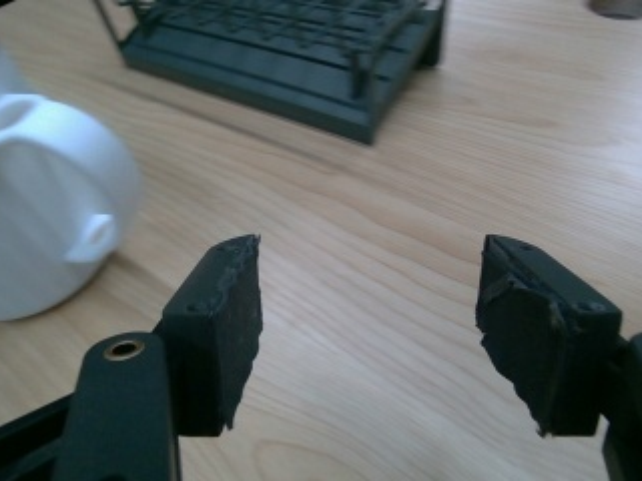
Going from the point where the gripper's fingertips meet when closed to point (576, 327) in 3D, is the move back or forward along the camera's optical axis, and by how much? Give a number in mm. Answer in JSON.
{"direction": "back", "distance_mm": 46}

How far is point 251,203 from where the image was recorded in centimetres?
23.3

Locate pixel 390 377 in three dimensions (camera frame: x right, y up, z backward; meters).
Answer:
(0.026, -0.052, -0.163)

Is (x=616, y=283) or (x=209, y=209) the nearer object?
(x=616, y=283)

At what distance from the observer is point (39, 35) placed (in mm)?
412

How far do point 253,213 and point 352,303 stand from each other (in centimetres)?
7.6

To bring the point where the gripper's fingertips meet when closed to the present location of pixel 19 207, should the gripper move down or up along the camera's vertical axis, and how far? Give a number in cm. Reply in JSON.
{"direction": "up", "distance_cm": 1.9}

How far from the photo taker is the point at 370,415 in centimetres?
15.6

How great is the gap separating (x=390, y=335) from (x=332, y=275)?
3.9 centimetres

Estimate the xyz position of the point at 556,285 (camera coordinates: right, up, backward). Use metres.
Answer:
(0.040, -0.008, -0.073)

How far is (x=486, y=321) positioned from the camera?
0.093 metres

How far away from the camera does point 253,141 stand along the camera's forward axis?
0.267 meters

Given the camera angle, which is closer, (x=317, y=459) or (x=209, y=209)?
(x=317, y=459)

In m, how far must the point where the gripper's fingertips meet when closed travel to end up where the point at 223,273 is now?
0.043

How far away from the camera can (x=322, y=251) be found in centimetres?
20.6

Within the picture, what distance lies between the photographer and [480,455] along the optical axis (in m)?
0.143

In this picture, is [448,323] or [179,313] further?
[448,323]

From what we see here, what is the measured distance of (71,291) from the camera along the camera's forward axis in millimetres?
204

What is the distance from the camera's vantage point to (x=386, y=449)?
14.8 cm

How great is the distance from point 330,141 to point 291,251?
0.083 metres

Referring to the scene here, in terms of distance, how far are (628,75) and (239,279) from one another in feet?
0.965

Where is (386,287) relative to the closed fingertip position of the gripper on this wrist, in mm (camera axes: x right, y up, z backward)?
(16, -14, -77)

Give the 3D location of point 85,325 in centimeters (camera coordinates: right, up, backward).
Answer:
(-10.5, -3.8, -19.7)

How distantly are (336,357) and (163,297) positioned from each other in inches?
3.39

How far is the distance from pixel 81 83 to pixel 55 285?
0.215 metres

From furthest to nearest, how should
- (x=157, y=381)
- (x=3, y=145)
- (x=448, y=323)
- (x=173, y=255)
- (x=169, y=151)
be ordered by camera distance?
(x=169, y=151)
(x=173, y=255)
(x=448, y=323)
(x=3, y=145)
(x=157, y=381)

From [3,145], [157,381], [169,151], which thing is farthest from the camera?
[169,151]
